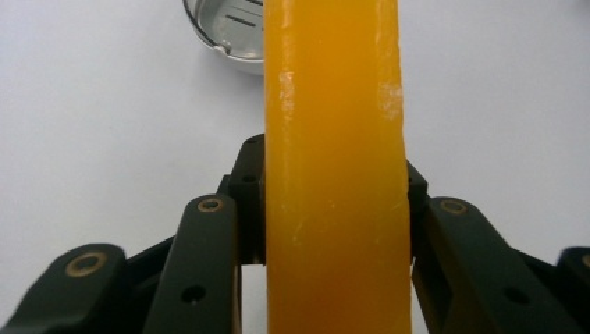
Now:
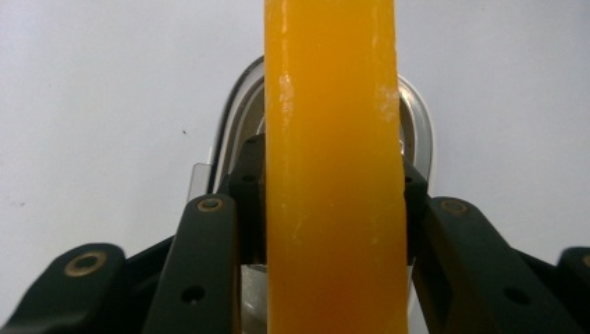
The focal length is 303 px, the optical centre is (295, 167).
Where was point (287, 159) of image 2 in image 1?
moved
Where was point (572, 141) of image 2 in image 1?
[481, 32]
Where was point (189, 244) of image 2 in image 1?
on the gripper
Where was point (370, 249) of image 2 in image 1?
moved
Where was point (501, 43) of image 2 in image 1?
out of view
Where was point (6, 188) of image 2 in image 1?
out of view
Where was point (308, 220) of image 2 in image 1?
moved
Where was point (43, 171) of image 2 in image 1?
out of view
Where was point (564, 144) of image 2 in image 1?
[474, 32]
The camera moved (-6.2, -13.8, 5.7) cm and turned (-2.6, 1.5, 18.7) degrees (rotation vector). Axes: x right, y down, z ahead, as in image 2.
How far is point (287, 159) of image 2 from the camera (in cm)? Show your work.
In image 1: it moved, so can't triangulate
Depth ~ 7.3 cm
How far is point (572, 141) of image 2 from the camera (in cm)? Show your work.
In image 1: (481, 32)
Lens distortion: small
Without the rotation = (481, 32) rotated by (2.6, -1.5, -18.7) degrees = (419, -35)
Disparity in y = -35 - 141 = -176 px
Pixels from centre = -35 - 167 = -202 px
Depth = (focal length * move down - pixels from centre * move ahead) / disparity = (303 * (-13.8) - (-202) * 5.7) / (-176) = (-4181.4 - (-1151.4)) / (-176) = -3030 / (-176) = 17.2 cm
